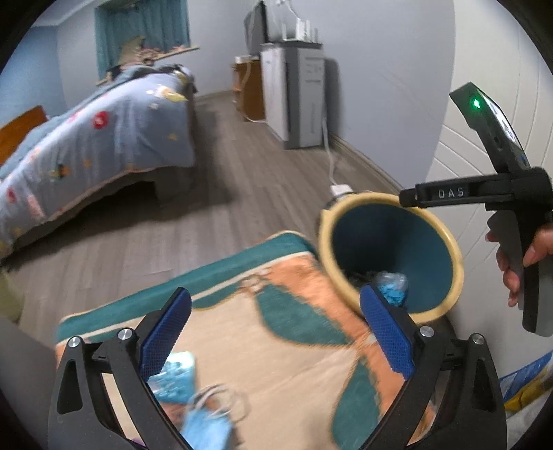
Prompt: whether the surface at x=315, y=200 is farther from the viewer than the rug at x=277, y=332
Response: yes

Prompt: Tell me which of the surface at x=263, y=271 and the surface at x=282, y=331 sits nearer to the lens.
Response: Looking at the surface at x=263, y=271 and the surface at x=282, y=331, what sits nearer the lens is the surface at x=282, y=331.

Prompt: What's the z-distance of the surface at x=392, y=276 from the camera? [millimeters]
Response: Relative to the camera, the surface at x=392, y=276 sits at a depth of 414 mm.

Prompt: Work out how far the surface at x=169, y=67 is from the camera's viewpoint. [millimeters]
Response: In camera coordinates, the surface at x=169, y=67 has a depth of 835 mm.

Prompt: The surface at x=202, y=262 is how far from the camera? [millimeters]
Response: The surface at x=202, y=262 sits 611 mm from the camera.

Prompt: Let me know whether the surface at x=298, y=285 is farther from the camera than 200 mm.
Response: yes

Prompt: Q: distance between the rug at x=277, y=332 and the surface at x=298, y=285? [millimeters]
Response: Between the rug at x=277, y=332 and the surface at x=298, y=285, the distance is 70 mm.

